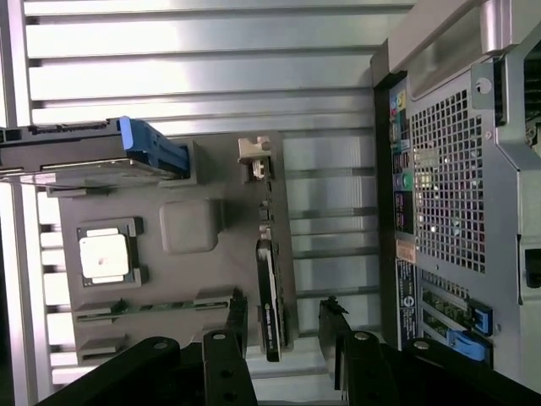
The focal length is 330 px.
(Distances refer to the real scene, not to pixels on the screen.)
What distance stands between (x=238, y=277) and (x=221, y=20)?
9.89 inches

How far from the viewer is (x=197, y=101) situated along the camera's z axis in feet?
1.063

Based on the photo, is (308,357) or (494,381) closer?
(494,381)

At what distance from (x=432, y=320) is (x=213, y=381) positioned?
0.262 metres

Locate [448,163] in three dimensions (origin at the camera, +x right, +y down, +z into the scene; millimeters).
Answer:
(120, -29, 222)

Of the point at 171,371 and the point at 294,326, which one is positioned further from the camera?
the point at 294,326

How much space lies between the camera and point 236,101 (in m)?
0.325

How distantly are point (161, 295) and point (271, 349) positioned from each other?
0.418 ft

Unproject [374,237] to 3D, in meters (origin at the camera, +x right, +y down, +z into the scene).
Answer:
(0.105, 0.030, 0.332)

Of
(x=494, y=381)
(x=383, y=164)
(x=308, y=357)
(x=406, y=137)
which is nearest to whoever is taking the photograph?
(x=494, y=381)

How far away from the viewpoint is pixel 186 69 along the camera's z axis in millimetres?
323

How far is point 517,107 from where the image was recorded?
0.177 meters

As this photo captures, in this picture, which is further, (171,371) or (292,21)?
(292,21)

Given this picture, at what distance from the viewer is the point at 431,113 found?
0.785ft

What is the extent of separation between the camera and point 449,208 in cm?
22.4

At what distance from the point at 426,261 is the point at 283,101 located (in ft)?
0.638

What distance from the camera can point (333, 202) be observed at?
330mm

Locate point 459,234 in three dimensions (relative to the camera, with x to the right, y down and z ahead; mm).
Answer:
(123, 18, 214)

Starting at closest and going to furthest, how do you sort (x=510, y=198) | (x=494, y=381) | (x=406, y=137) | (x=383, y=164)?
(x=494, y=381), (x=510, y=198), (x=406, y=137), (x=383, y=164)

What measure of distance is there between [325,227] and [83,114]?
26.3 centimetres

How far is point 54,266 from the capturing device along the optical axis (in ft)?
1.075

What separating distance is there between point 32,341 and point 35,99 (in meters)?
0.240

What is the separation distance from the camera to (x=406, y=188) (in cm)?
28.7
